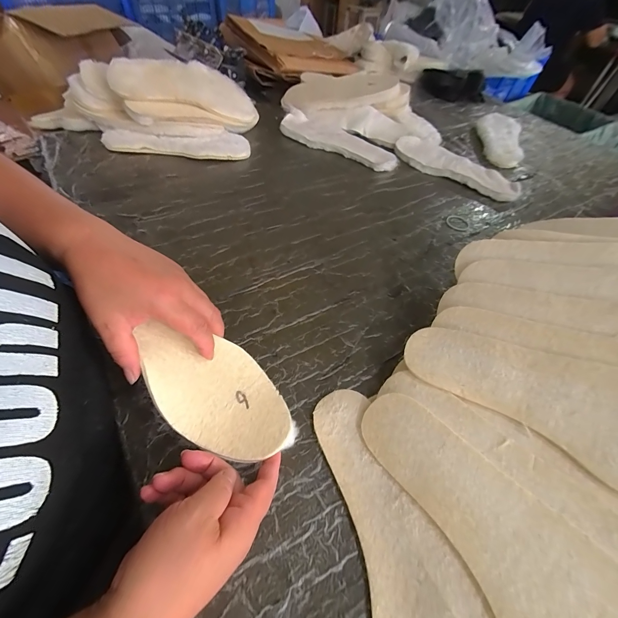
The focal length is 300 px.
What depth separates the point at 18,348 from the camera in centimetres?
19.1

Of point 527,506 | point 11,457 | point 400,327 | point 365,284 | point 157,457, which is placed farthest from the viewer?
point 365,284

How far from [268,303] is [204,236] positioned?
0.544 ft

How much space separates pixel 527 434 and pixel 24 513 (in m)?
0.365

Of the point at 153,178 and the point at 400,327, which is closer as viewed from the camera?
the point at 400,327

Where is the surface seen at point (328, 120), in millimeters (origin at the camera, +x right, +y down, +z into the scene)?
(48, -463, 738)

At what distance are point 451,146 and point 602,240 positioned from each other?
560mm

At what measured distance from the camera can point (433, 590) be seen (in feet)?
0.724

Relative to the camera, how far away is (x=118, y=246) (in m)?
0.262

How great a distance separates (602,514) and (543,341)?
138mm

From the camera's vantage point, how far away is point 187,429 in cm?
26.8

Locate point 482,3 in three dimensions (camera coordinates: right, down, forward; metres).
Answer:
(0.604, -1.064, 1.047)

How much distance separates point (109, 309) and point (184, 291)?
0.195 ft

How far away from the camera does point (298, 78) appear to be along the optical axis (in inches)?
31.01

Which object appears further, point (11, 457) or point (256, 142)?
point (256, 142)

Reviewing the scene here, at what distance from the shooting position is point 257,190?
0.561m

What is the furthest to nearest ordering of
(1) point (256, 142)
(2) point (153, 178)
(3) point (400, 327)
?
(1) point (256, 142) > (2) point (153, 178) > (3) point (400, 327)

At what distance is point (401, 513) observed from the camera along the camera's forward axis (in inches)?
9.89

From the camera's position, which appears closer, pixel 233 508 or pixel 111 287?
pixel 233 508

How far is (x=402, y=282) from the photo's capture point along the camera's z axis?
1.483 feet

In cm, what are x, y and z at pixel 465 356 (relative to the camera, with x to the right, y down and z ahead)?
(15.8, 4.8, 30.4)

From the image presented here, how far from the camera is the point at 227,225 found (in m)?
0.490

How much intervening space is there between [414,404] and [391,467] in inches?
2.37
